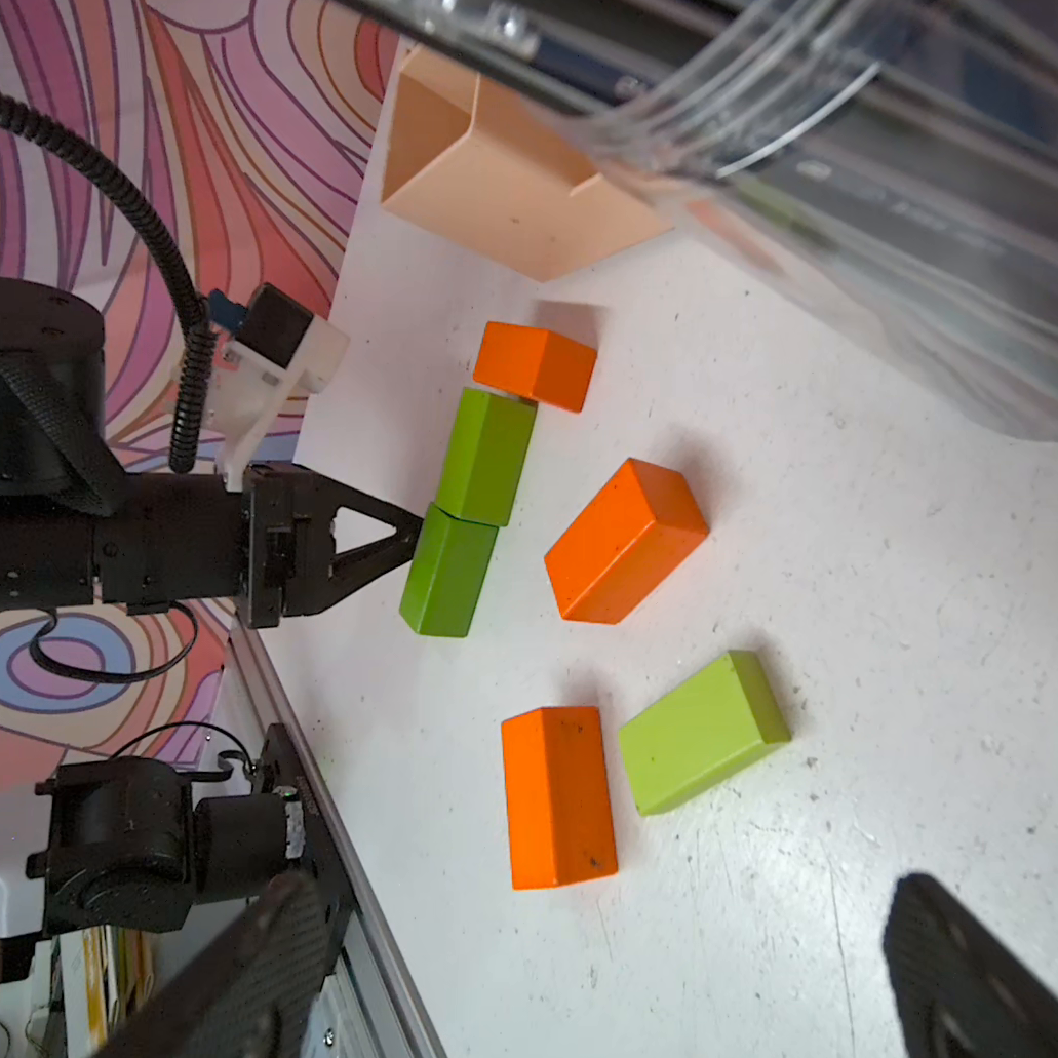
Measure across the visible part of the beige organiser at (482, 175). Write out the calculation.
Actual size ≈ 12.3 cm
Edges: (390, 120), (633, 244)
Size in pixels = sqrt((633 - 390)^2 + (244 - 120)^2) = 273 px
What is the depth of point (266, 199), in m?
0.628
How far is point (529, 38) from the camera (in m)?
0.072
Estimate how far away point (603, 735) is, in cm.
28.3
